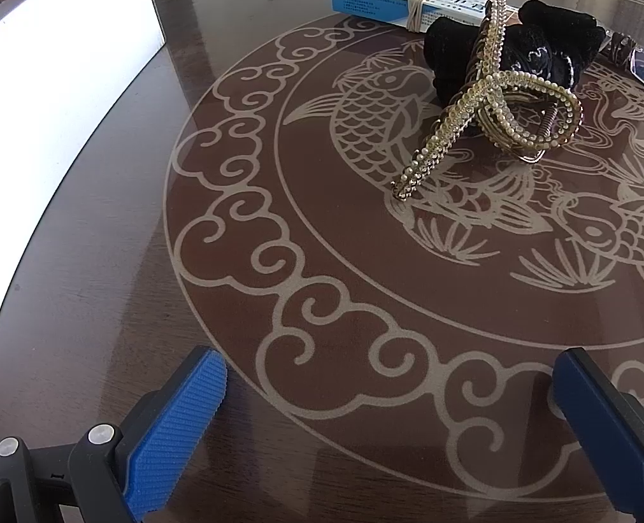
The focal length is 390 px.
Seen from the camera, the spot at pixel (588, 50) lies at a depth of 0.140 metres.
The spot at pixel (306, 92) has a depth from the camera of 0.195 metres.
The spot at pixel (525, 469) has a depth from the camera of 0.090 metres.
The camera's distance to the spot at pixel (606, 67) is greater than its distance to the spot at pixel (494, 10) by 0.058 metres.
